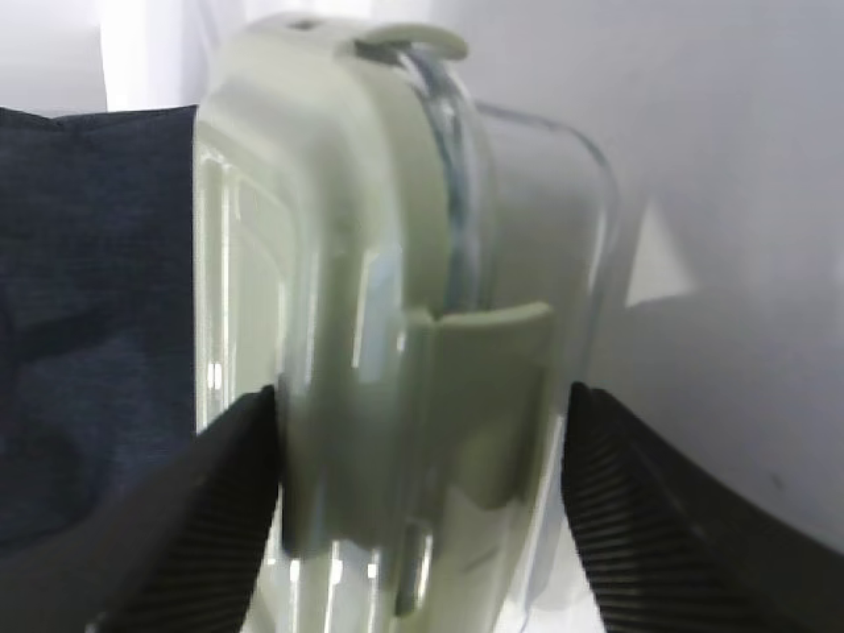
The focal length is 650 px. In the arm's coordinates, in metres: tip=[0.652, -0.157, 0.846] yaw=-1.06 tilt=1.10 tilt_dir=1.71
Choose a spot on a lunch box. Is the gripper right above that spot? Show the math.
Lunch box: pixel (397, 343)
Spot straight below the gripper: (572, 400)
Gap right in the image ≈ 0.027 m, after correcting for the viewing angle (in raw pixels, the point is left of the landing spot)
Gap up in the image ≈ 0.022 m
Image right, in the arm's axes = (cos(yaw), sin(yaw)) = (cos(-1.06), sin(-1.06)) = (0.489, -0.872)
Image up, in the arm's axes = (-sin(yaw), cos(yaw)) = (0.872, 0.489)
Move = gap right · image right + gap up · image up = 0.027 · (0.489, -0.872) + 0.022 · (0.872, 0.489) = (0.032, -0.013) m
Goal = tip + move = (0.652, -0.157) + (0.032, -0.013) = (0.684, -0.170) m
Distance to move = √(0.032² + (-0.013)²) = 0.035 m
Lined up (within 0.02 m)? 0.035 ≥ 0.02, so no
